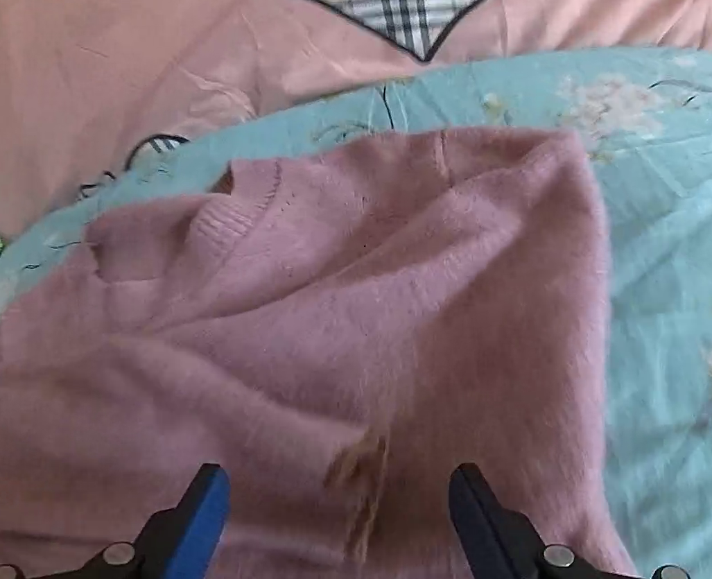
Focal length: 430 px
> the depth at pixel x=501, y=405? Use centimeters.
13.4 cm
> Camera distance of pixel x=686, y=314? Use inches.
5.3 in
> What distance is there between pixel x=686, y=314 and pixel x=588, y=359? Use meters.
0.060 m
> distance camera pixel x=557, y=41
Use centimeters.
26.3 cm
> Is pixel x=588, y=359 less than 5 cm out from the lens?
no
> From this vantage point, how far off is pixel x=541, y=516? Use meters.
0.106 m
